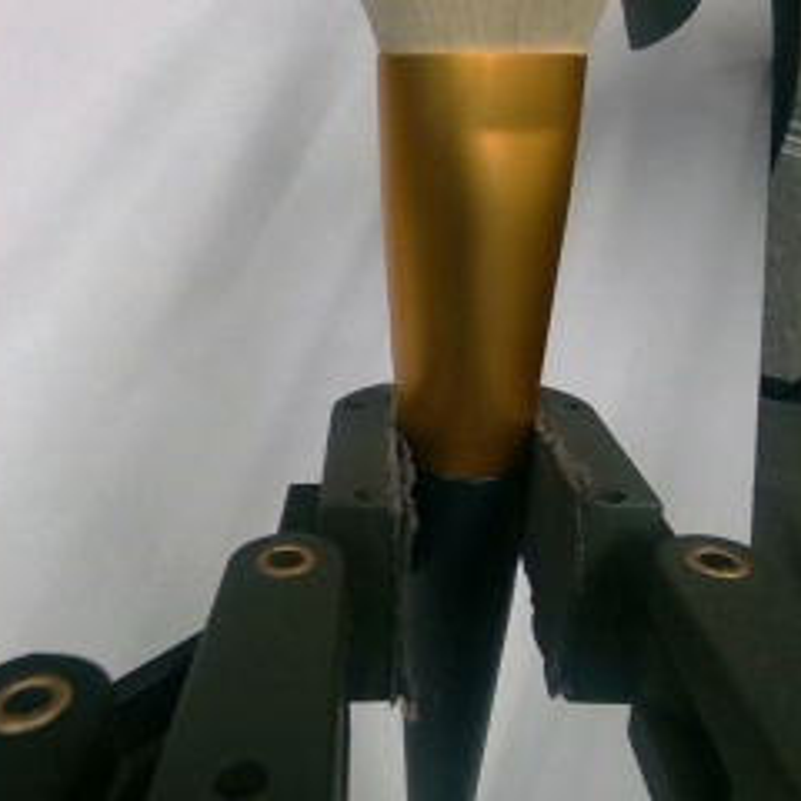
The gold ferrule seen at (478, 108) width? -> 20mm
Roughly how long would you say the gold ferrule seen at (478, 108) is? -> 49mm
how far away is the brush seen at (478, 58) from the camera in this shot -> 72mm
